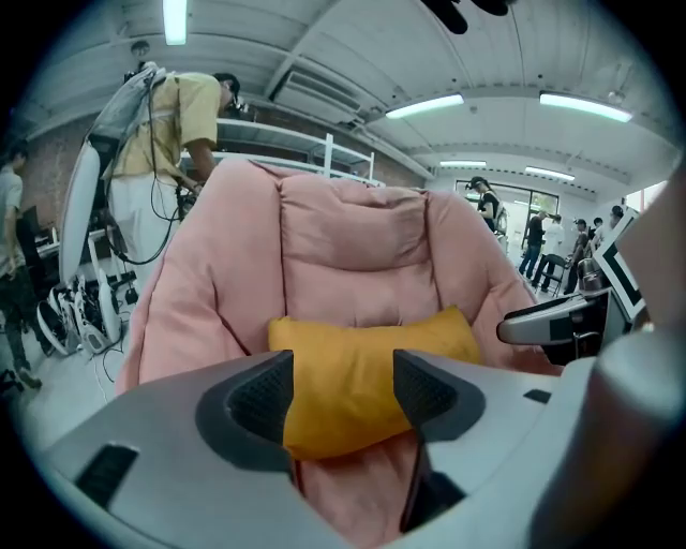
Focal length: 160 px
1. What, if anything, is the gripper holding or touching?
The gripper's open jaws are in front of the pillow, and it does not appear to be holding anything.
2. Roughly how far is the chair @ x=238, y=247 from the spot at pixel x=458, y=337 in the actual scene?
Somewhere around 0.36 m.
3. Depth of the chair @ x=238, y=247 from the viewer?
It's 0.19 m away.
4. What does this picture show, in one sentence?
It shows a wide-angle view from a gripper facing a pink armchair with a yellow-orange pillow, in a busy room with people in the background.
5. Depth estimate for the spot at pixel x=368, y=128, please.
About 2.90 m.
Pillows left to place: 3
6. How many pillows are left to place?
3 pillows
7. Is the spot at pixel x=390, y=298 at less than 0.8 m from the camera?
Yep
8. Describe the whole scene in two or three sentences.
A padded pink armchair with a mustard-yellow pillow on it sits in front of a gripper. Behind it is a large white-ceilinged room with bright strip lights, where several people are standing or working. Another piece of grey and black equipment is visible at the right.
